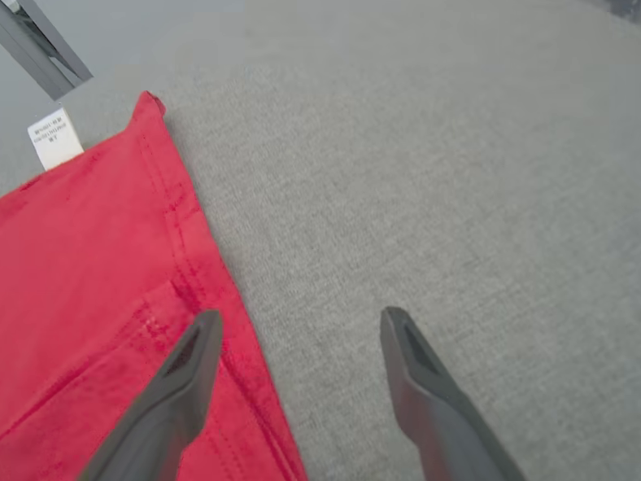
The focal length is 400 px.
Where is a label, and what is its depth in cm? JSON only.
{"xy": [55, 138], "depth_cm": 23.2}
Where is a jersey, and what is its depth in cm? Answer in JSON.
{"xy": [19, 286], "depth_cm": 19.3}
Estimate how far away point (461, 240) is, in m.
0.143
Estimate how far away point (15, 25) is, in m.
0.524
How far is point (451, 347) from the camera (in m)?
0.127
